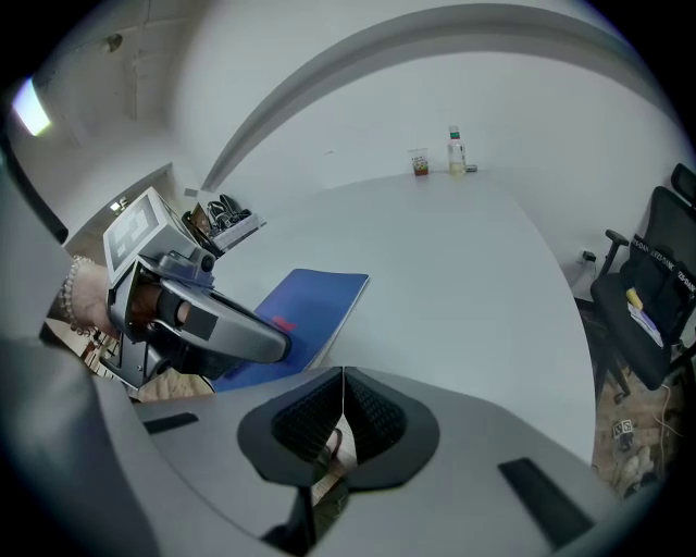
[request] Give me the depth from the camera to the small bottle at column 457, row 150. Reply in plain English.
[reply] It's roughly 46.6 cm from the lens.
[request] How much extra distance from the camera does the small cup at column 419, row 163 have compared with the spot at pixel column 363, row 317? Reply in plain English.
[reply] 43.1 cm behind.
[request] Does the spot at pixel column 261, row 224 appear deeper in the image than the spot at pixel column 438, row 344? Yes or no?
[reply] Yes
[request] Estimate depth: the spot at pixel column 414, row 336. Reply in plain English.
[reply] The depth is 14.2 cm.
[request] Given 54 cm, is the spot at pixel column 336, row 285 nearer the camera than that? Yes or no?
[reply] Yes
